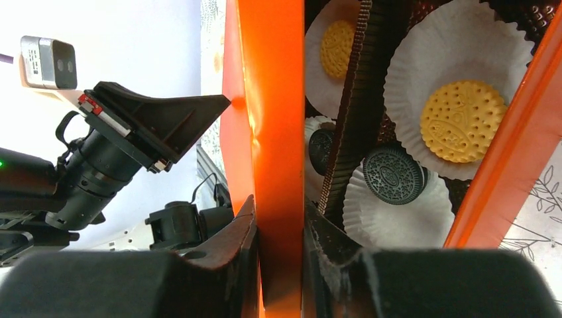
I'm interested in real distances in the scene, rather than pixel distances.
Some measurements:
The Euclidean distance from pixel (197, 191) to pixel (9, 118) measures 43.5 centimeters.
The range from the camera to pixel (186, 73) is 70.4 centimeters.
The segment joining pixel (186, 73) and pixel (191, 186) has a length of 32.1 centimeters.
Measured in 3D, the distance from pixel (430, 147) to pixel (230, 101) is 20.8 centimeters.
